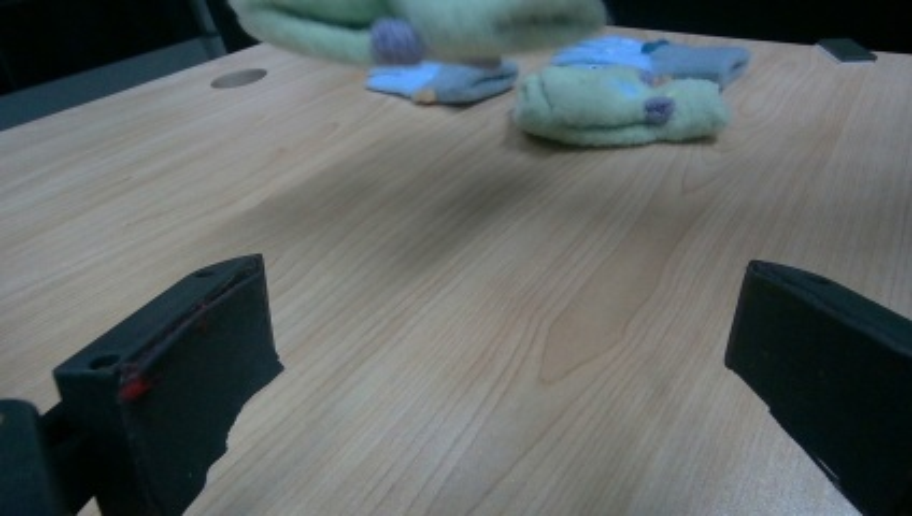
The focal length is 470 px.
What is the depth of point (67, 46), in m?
1.321
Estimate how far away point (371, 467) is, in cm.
13.1
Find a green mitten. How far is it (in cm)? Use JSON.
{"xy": [590, 108], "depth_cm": 24.9}
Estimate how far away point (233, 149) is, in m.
0.307
